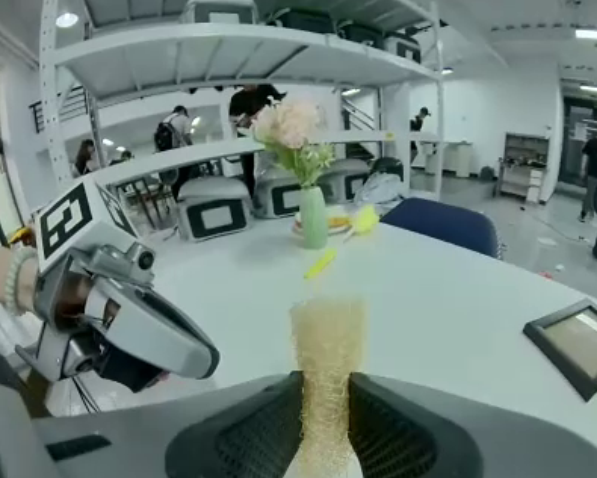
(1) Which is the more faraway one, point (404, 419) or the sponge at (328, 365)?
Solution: The sponge at (328, 365)
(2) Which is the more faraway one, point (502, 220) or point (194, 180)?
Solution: Point (502, 220)
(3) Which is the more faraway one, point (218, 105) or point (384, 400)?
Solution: Point (218, 105)
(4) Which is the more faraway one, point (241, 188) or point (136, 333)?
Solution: Point (241, 188)
